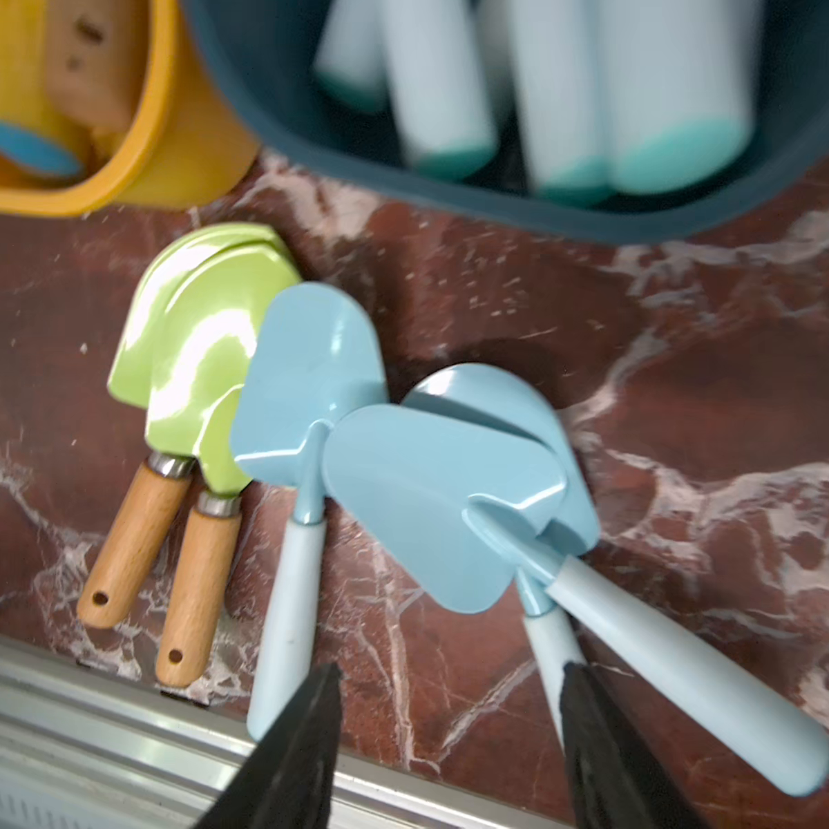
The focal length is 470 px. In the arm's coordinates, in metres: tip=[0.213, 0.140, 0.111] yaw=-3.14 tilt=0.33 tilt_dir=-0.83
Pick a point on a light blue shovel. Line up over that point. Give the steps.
Light blue shovel: at (318, 369)
Where the gripper would land: (507, 498)
Offset right in the picture ~ -0.075 m
Offset up in the picture ~ 0.046 m
Picture right, in the arm's axes = (cos(yaw), sin(yaw)) = (cos(-3.14), sin(-3.14)) = (-1.000, -0.002)
Picture up, in the arm's axes = (-sin(yaw), cos(yaw)) = (0.002, -1.000)
Move = offset right * picture right + offset up * picture up = -0.075 * (-1.000, -0.002) + 0.046 * (0.002, -1.000) = (0.075, -0.046) m
Target = tip + move = (0.213, 0.140) + (0.075, -0.046) = (0.288, 0.094) m
Length of the move = sqrt(0.075**2 + (-0.046)**2) = 0.088 m
Lined up to begin with (within 0.02 m)? 0.088 >= 0.02, so no
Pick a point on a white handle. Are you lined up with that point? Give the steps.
White handle: at (290, 614)
Where the gripper would land: (507, 498)
Offset right in the picture ~ -0.095 m
Offset up in the picture ~ -0.059 m
Picture right, in the arm's axes = (cos(yaw), sin(yaw)) = (cos(-3.14), sin(-3.14)) = (-1.000, -0.002)
Picture up, in the arm's axes = (-sin(yaw), cos(yaw)) = (0.002, -1.000)
Move = offset right * picture right + offset up * picture up = -0.095 * (-1.000, -0.002) + (-0.059) * (0.002, -1.000) = (0.095, 0.059) m
Target = tip + move = (0.213, 0.140) + (0.095, 0.059) = (0.308, 0.199) m
Length of the move = sqrt(0.095**2 + 0.059**2) = 0.112 m
Lined up (within 0.02 m)? 0.112 >= 0.02, so no
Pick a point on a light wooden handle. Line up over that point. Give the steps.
Light wooden handle: at (156, 493)
Where the gripper would land: (507, 498)
Offset right in the picture ~ -0.161 m
Offset up in the picture ~ -0.011 m
Picture right, in the arm's axes = (cos(yaw), sin(yaw)) = (cos(-3.14), sin(-3.14)) = (-1.000, -0.002)
Picture up, in the arm's axes = (-sin(yaw), cos(yaw)) = (0.002, -1.000)
Move = offset right * picture right + offset up * picture up = -0.161 * (-1.000, -0.002) + (-0.011) * (0.002, -1.000) = (0.161, 0.011) m
Target = tip + move = (0.213, 0.140) + (0.161, 0.011) = (0.374, 0.151) m
Length of the move = sqrt(0.161**2 + 0.011**2) = 0.161 m
Lined up to begin with (within 0.02 m)? 0.161 >= 0.02, so no
